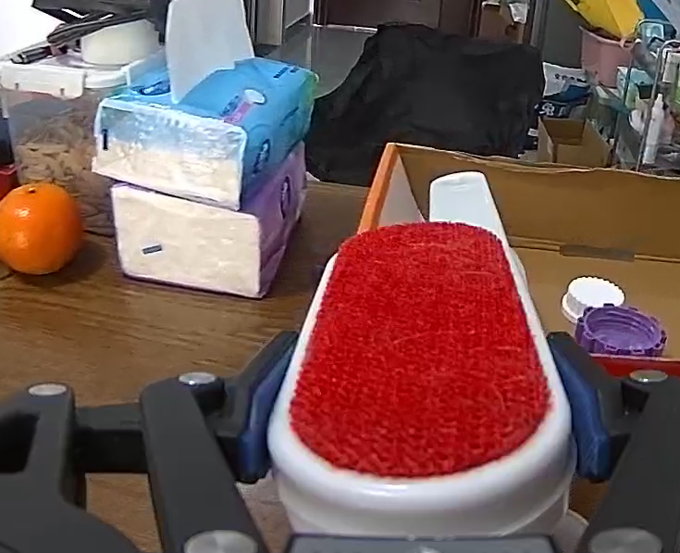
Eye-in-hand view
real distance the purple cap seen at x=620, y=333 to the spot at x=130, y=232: 0.306 m
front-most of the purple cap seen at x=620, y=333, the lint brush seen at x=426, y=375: the lint brush
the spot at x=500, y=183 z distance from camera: 0.489 m
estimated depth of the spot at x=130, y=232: 0.429 m
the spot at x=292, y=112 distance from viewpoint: 0.449 m
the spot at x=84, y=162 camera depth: 0.466 m
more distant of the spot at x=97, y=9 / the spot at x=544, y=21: the spot at x=544, y=21
